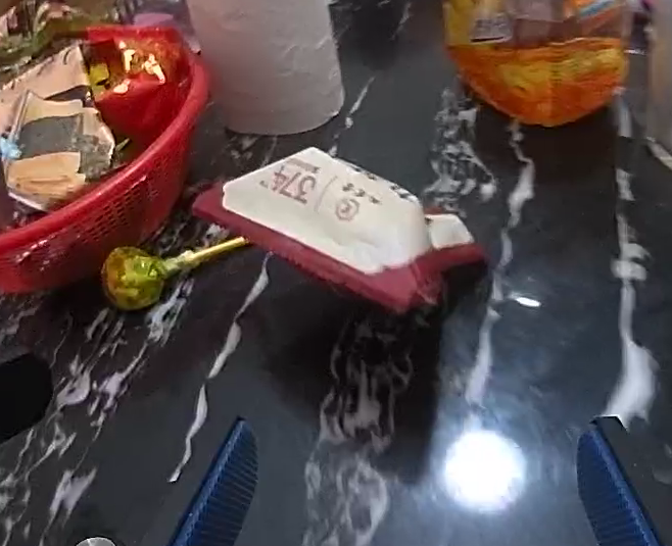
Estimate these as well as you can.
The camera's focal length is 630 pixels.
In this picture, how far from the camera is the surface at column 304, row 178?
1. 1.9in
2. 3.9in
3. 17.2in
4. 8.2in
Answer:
4. 8.2in
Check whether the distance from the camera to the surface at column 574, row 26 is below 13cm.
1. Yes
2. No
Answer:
2. No
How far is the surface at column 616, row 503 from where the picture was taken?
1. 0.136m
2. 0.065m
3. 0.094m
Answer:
3. 0.094m
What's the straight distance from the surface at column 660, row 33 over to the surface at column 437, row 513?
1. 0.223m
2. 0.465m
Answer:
1. 0.223m
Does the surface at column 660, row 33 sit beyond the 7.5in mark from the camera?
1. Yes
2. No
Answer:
1. Yes
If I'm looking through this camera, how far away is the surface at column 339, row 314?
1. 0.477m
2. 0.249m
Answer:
2. 0.249m
